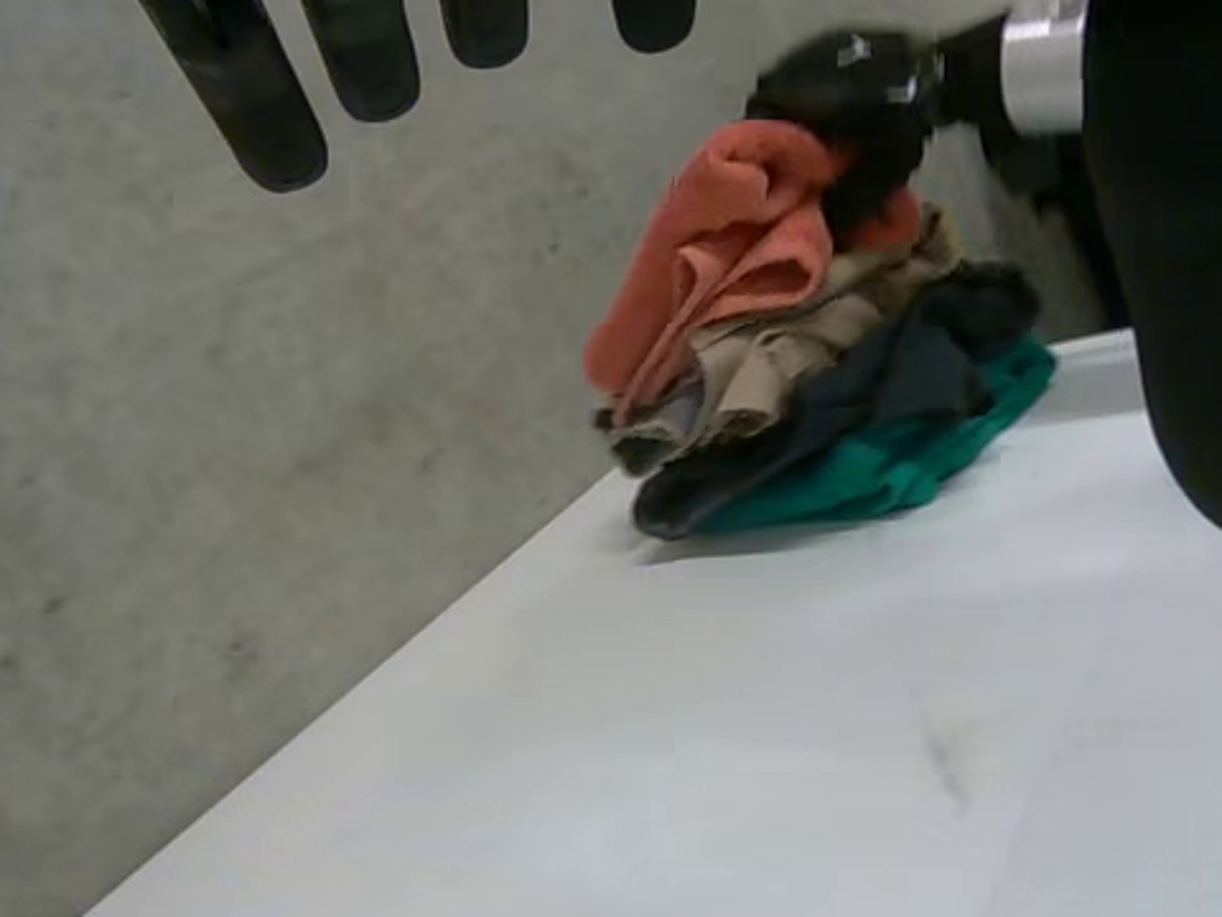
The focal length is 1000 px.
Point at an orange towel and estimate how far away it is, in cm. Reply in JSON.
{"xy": [734, 245], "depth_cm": 54.9}
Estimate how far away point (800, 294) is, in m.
0.538
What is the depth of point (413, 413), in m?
0.813
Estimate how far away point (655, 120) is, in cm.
107.8
